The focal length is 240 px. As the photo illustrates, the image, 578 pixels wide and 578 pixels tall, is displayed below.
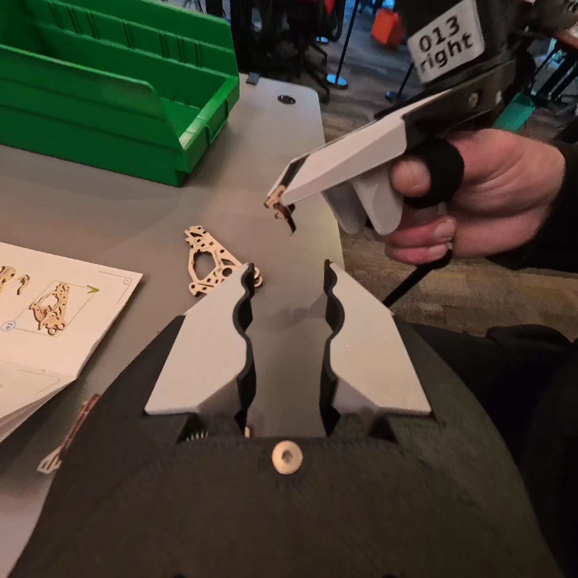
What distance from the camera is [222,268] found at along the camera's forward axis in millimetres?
218

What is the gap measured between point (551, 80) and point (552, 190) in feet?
15.595

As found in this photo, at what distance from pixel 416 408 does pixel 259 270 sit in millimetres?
194

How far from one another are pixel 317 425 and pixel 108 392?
148 millimetres

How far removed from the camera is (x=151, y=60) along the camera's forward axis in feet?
1.095

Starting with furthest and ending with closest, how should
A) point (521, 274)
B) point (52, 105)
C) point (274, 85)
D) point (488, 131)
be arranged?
point (521, 274) → point (274, 85) → point (52, 105) → point (488, 131)

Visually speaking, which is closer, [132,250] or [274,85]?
[132,250]

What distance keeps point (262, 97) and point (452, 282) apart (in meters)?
1.220

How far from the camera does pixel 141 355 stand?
7.6 cm

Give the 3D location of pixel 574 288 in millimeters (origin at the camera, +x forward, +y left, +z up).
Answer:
(1363, -1605, 4)

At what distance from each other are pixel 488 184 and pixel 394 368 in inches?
5.67

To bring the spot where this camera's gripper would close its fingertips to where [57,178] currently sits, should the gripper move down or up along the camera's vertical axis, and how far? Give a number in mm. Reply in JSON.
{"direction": "up", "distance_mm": 102}

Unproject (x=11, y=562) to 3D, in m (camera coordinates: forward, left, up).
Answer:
(0.121, 0.138, -0.136)

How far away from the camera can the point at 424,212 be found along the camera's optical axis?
158mm

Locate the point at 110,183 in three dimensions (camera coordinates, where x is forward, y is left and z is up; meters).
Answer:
(0.265, 0.196, 0.115)

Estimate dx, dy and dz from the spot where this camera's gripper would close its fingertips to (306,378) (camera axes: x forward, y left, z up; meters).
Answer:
(0.040, -0.014, -0.086)

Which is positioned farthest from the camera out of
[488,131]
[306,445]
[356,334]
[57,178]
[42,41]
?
[42,41]

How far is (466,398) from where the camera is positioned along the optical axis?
6.4cm

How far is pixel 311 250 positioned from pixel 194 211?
135 mm

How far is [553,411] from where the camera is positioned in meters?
0.168

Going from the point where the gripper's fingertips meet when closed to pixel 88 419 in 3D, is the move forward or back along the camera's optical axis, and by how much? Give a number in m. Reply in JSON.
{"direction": "back", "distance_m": 0.092}

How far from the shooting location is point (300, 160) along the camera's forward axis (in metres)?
0.127

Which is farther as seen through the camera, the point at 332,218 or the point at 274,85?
the point at 274,85

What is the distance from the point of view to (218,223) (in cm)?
26.2

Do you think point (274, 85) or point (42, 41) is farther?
point (274, 85)

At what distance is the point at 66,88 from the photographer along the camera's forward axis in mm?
201

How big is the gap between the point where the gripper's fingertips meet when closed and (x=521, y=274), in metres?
1.773
